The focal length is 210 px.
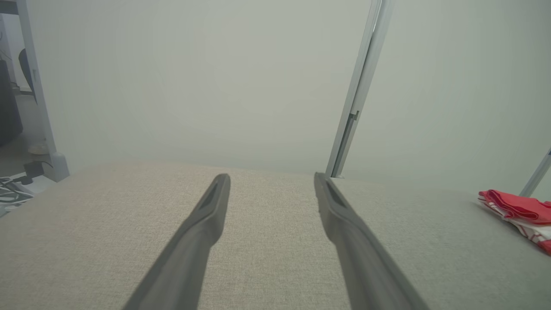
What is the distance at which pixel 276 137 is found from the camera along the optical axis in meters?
0.747

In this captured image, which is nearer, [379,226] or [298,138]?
[379,226]

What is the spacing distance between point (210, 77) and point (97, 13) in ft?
1.107

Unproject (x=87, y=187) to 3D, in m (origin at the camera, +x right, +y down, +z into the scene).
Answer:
(-0.320, 0.037, 0.343)

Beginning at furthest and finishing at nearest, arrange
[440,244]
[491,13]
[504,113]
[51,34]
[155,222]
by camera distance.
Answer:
[504,113], [491,13], [51,34], [440,244], [155,222]

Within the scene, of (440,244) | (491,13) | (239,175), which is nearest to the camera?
(440,244)

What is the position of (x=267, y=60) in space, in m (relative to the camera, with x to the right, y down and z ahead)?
(-0.026, -0.324, 0.644)

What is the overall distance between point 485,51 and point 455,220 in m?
0.688

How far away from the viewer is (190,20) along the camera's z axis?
57.6 centimetres

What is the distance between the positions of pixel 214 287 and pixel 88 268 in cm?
13.4

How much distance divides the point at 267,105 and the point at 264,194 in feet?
1.316

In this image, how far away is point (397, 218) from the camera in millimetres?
372

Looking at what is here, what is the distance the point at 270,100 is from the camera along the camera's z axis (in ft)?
2.271

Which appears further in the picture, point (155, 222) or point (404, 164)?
point (404, 164)

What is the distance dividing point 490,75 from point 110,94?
1296mm

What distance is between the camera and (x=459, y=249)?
32.1 cm

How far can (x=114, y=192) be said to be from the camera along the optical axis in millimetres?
339

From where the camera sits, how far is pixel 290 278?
236 mm

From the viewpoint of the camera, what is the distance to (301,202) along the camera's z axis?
0.377m

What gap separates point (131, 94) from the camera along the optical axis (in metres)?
0.633

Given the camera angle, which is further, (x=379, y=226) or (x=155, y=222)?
(x=379, y=226)

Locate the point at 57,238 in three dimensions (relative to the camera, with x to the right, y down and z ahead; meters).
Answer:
(-0.264, 0.088, 0.238)

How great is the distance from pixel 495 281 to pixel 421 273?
117mm
